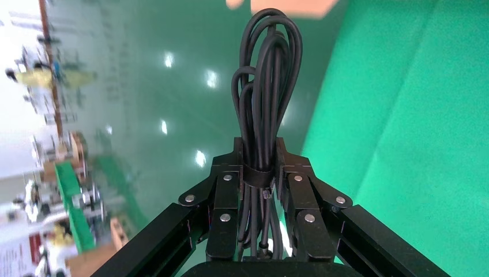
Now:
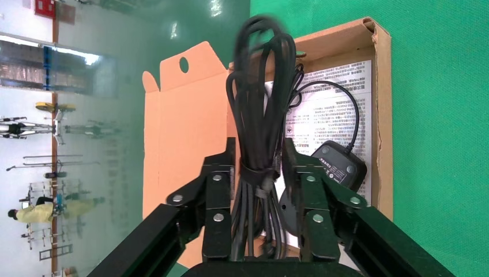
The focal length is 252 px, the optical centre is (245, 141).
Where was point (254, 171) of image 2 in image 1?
moved
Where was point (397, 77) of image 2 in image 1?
out of view
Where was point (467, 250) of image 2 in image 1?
out of view
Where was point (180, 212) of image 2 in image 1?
on the gripper
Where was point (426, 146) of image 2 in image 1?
out of view
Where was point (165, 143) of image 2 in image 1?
out of view
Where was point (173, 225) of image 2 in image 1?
on the gripper
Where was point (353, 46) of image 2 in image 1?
out of view
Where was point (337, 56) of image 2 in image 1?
out of view
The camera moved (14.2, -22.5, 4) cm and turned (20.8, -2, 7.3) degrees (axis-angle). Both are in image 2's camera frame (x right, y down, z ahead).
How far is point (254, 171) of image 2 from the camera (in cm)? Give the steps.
Match in image 1: it moved, so can't triangulate
Depth by eye ~ 14.9 cm
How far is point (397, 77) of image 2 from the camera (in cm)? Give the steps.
Match in image 1: out of view, so can't triangulate
Depth by eye ~ 21.0 cm
